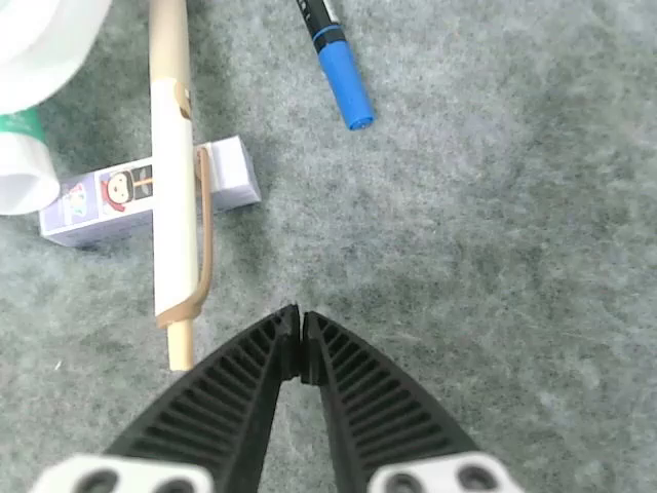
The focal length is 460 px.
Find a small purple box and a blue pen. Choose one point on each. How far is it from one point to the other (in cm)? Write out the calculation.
Small purple box: pixel (229, 175), depth: about 13.2 cm
Blue pen: pixel (340, 72), depth: about 14.0 cm
Gap across the image: about 4.5 cm
Depth gap = 14.0 - 13.2 = 0.8 cm
Straight-line distance = sqrt(gap across the image^2 + depth gap^2) = sqrt(4.5^2 + 0.8^2) = 4.6 cm
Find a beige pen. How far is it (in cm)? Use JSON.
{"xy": [171, 154], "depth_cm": 12.7}
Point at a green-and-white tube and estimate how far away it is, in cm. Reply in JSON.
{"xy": [22, 154], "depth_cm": 12.5}
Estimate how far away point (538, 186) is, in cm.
14.3
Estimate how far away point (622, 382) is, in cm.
13.6
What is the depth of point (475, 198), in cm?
14.4
